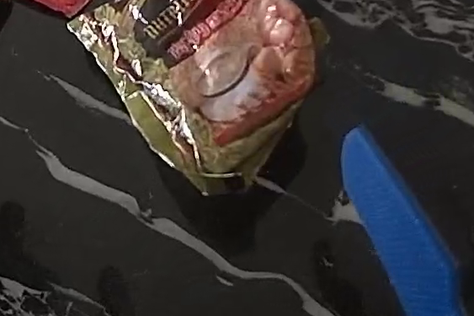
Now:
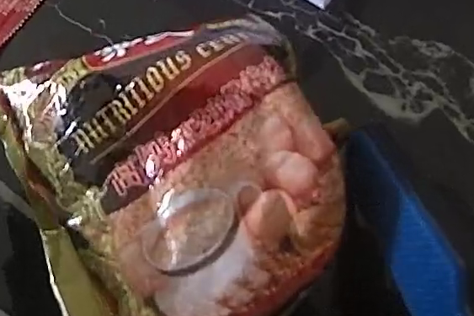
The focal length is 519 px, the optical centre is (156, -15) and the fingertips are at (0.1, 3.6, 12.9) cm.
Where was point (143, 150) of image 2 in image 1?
[189, 33]
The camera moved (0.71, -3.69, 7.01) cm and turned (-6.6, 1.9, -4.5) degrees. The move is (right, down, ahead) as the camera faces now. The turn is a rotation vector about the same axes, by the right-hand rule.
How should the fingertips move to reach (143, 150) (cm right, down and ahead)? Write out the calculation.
Match in image 1: (189, 33)
Lens distortion: small
Without the rotation = (189, 33) rotated by (6.6, -1.9, 4.5) degrees = (170, -25)
Disparity in y = -25 − 150 = -175 px
Pixels from centre = -25 − (-15) = -10 px
Depth = (focal length × move down − pixels from centre × move ahead) / disparity = (519 × (-3.69) − (-10) × 7.01) / (-175) = (-1915.11 − (-70.1)) / (-175) = -1845.01 / (-175) = 10.5 cm
Right of the camera = (x − centre x) × depth / focal length = (143 − 156) × 10.5 / 519 = -0.3 cm
Down from the camera = (y − centre y) × depth / focal length = (150 − (-15)) × 10.5 / 519 = 3.3 cm
Offset = (right, down, depth) − fingertips = (-0.3, 3.3, 10.5) − (0.1, 3.6, 12.9) = (-0.4, -0.3, -2.4) cm
Would the fingertips close on that exact spot? yes
